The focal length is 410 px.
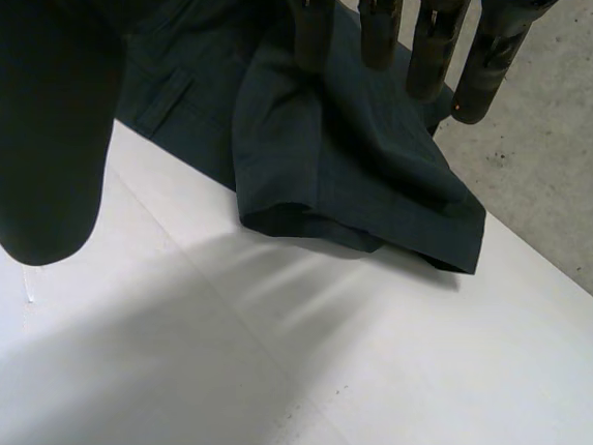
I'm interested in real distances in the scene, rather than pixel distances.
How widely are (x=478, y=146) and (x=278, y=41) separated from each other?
17.55 inches

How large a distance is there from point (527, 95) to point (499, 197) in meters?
0.154

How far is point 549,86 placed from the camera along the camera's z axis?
0.566 meters

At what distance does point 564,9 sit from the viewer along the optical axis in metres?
0.539

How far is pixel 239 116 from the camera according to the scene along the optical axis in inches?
11.41

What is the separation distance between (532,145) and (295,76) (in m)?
0.454

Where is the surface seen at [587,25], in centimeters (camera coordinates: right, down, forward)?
(38.7, -26.2, 52.9)

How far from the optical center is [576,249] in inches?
23.16

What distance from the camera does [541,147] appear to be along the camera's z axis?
1.921 ft

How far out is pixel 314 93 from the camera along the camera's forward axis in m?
0.302

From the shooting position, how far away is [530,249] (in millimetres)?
602

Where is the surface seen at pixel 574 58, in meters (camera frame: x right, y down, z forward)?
(0.379, -0.224, 0.543)

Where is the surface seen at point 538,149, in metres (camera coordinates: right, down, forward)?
(0.355, -0.107, 0.589)

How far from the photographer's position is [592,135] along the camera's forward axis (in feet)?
1.803

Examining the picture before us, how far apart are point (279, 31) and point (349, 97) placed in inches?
2.89

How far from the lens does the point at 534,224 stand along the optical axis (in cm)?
61.2
